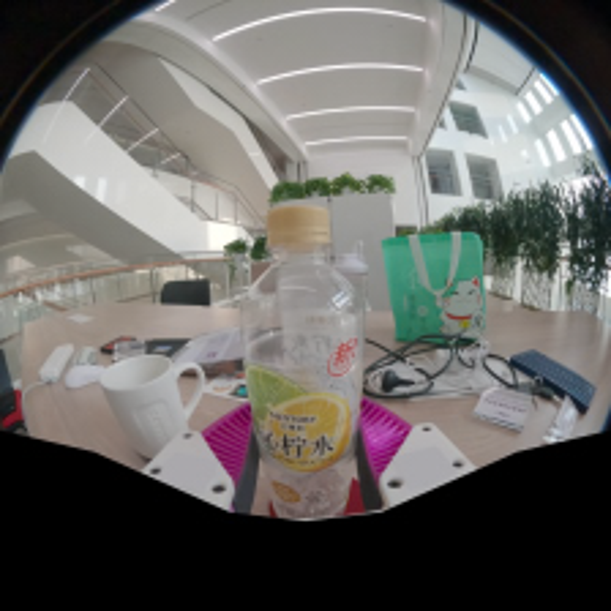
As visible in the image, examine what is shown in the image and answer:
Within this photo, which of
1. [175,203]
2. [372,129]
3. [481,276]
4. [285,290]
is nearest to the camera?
[285,290]

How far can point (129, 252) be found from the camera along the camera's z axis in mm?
3625

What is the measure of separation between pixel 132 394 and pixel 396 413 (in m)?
0.310

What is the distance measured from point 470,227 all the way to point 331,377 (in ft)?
15.298

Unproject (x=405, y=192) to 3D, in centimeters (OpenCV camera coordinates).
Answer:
(320.8, -361.3, 662.1)

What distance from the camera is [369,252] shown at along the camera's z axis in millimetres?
2786

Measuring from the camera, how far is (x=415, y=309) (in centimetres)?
50.8

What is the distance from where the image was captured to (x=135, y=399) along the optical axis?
6.26 inches

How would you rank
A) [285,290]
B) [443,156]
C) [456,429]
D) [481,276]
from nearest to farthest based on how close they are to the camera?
[285,290]
[456,429]
[481,276]
[443,156]

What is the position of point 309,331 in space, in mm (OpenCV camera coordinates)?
(2, 11, 94)

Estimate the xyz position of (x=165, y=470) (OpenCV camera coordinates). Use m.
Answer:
(-0.055, 0.065, 0.062)

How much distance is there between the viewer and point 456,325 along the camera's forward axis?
1.480 feet

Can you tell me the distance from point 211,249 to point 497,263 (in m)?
5.586

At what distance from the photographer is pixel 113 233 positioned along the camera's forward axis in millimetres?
2987

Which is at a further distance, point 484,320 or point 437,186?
point 437,186

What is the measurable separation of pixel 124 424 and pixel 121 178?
441.6 cm

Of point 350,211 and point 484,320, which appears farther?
point 350,211

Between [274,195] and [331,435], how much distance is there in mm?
3394

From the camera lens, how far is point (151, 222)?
3.390 m

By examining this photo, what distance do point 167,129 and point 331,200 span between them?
4.936 meters

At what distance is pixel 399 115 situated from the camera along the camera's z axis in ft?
16.285

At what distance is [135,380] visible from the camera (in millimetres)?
217

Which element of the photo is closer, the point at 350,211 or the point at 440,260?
the point at 440,260
